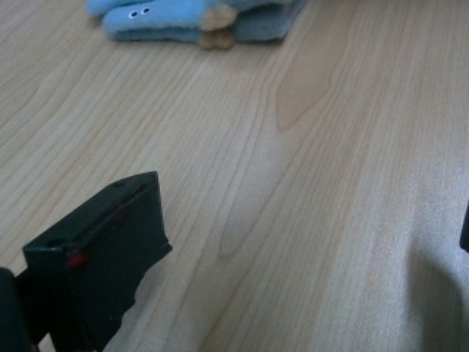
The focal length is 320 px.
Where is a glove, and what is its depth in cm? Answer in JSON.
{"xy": [210, 24], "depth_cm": 15.4}
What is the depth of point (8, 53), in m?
0.180
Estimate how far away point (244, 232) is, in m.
0.115
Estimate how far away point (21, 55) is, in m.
0.179
